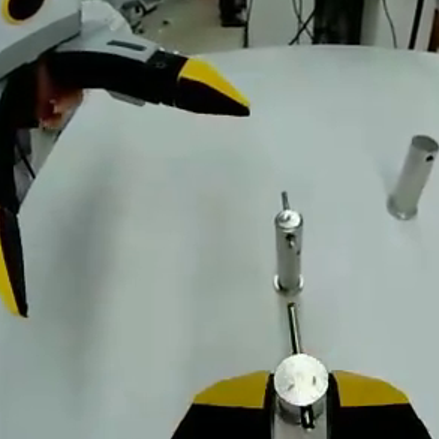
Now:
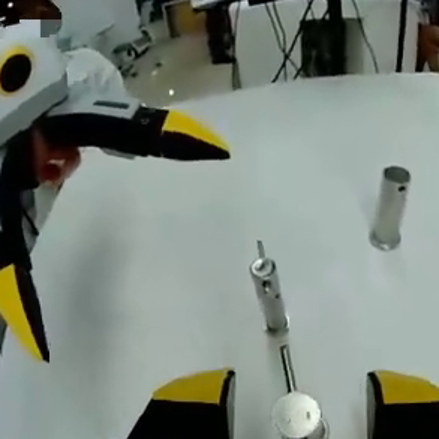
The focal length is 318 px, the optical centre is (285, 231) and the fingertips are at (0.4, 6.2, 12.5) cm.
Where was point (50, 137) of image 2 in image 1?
[55, 74]
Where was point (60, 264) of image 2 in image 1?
[54, 208]
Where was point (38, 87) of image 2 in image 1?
[49, 18]
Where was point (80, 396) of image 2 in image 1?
[64, 354]
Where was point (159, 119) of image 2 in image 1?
[176, 64]
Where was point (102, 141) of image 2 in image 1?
[112, 84]
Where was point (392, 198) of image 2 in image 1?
[417, 168]
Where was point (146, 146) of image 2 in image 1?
[158, 92]
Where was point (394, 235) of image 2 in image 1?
[412, 207]
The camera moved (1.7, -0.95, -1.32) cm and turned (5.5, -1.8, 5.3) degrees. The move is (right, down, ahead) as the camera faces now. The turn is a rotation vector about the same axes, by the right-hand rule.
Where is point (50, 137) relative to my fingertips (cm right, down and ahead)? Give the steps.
In image 1: (55, 74)
Lens distortion: too large to triangulate
Depth ≈ 16.3 cm
Right of the camera ≈ -15.8 cm
Down from the camera ≈ -6.4 cm
Offset = (right, down, depth) − fingertips = (-15.8, -6.4, 16.3) − (0.4, 6.2, 12.5) = (-16.2, -12.6, 3.8) cm
Between the fingers? no
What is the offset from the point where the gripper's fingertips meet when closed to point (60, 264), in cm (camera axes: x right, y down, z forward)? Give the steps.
In image 1: (54, 208)
Lens distortion: too large to triangulate
Depth ≈ 25.7 cm
Right of the camera ≈ -22.4 cm
Down from the camera ≈ 3.2 cm
Offset = (right, down, depth) − fingertips = (-22.4, 3.2, 25.7) − (0.4, 6.2, 12.5) = (-22.8, -3.0, 13.2) cm
Between the fingers? no
